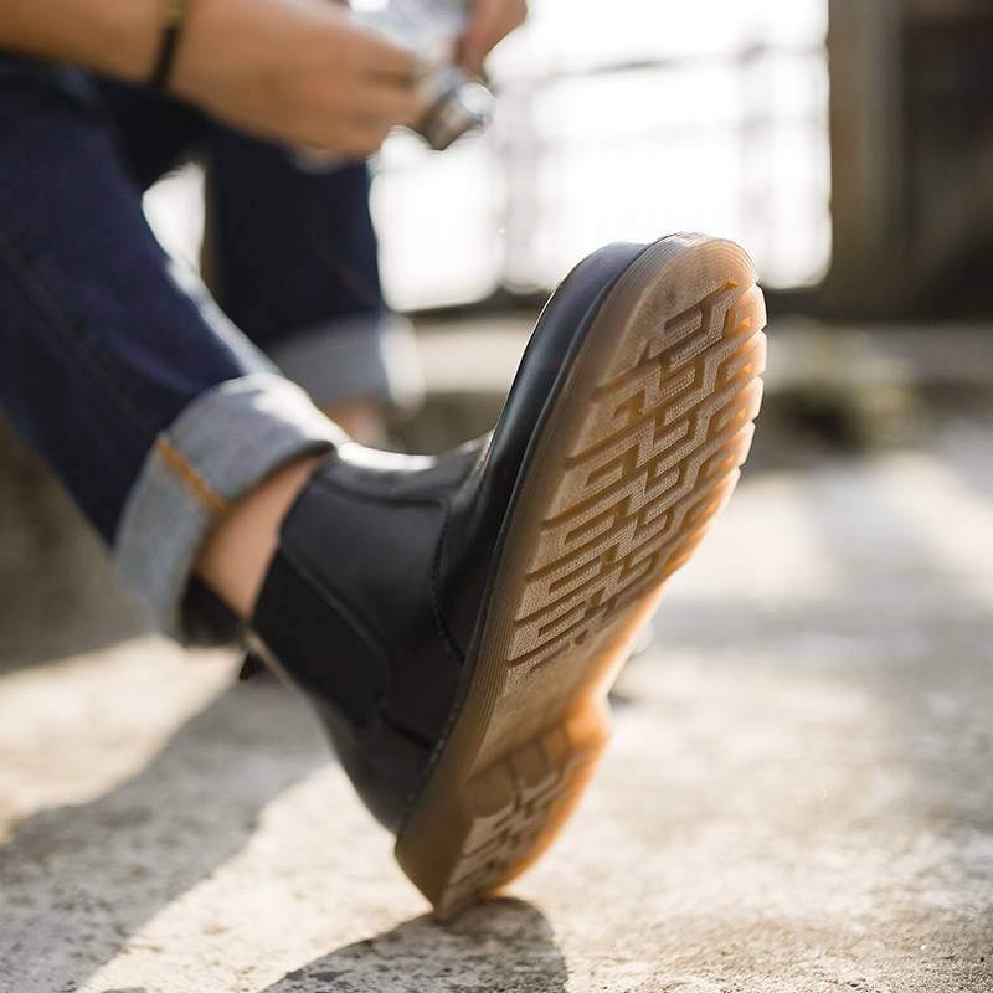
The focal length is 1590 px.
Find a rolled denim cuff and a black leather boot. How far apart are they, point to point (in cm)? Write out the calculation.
Rolled denim cuff: pixel (207, 492), depth: about 71.4 cm
Black leather boot: pixel (520, 562), depth: about 61.8 cm
Offset in the image plane: about 14.1 cm
Depth offset = 71.4 - 61.8 = 9.6 cm
Straight-line distance = sqrt(offset in the image plane^2 + depth offset^2) = sqrt(14.1^2 + 9.6^2) = 17.1 cm
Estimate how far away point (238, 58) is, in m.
0.775
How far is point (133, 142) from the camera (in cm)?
101.0
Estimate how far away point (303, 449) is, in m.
0.718
